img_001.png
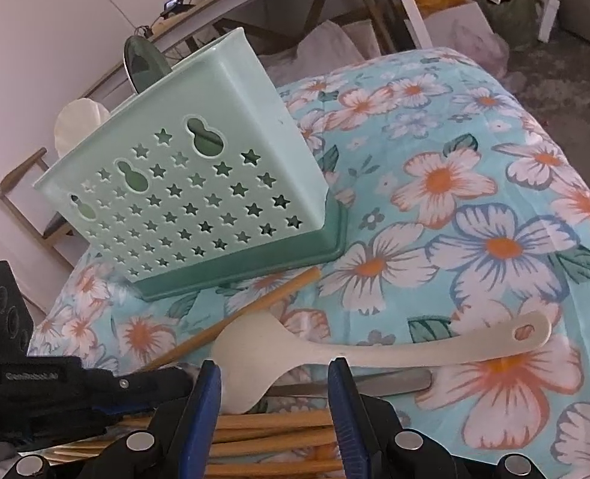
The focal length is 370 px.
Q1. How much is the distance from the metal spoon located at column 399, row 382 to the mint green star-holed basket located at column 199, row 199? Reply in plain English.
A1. Looks like 148 millimeters.

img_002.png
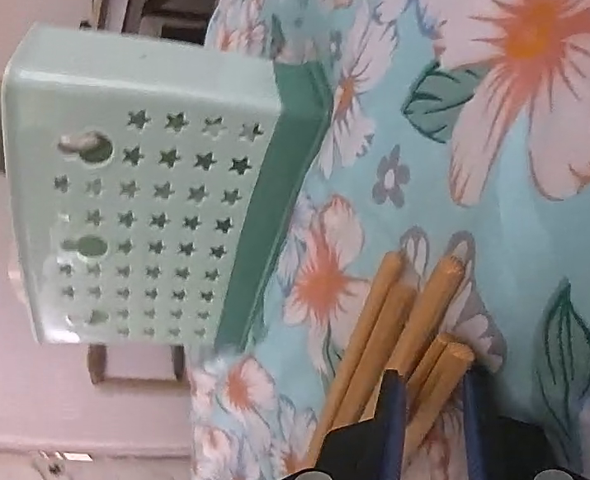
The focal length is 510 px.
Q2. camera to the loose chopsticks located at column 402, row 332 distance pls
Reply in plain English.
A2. Estimated at 126 millimeters.

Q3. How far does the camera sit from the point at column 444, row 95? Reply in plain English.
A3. The camera is 118 millimeters from the point at column 444, row 95.

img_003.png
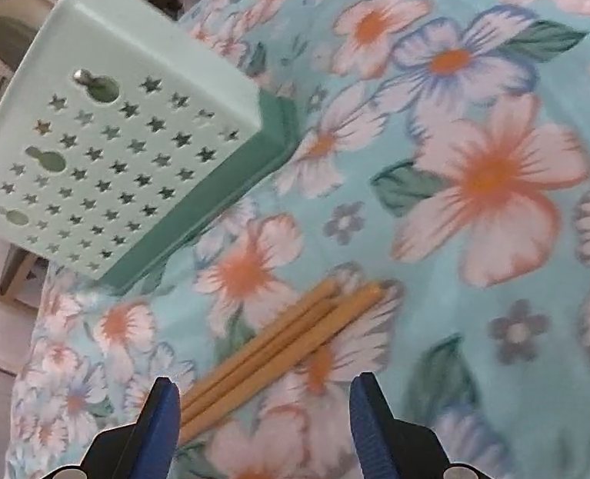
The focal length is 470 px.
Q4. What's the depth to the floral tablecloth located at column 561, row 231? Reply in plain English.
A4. 118 millimeters or so.

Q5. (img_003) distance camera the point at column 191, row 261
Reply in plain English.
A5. Depth: 260 millimeters.

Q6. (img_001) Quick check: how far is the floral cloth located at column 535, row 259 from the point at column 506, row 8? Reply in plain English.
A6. My estimate is 1789 millimeters.

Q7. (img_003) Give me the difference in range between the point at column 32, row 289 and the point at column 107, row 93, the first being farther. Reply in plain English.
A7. Around 1266 millimeters deeper.

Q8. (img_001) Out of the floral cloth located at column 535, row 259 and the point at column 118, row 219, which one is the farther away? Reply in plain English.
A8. The farther one is the point at column 118, row 219.

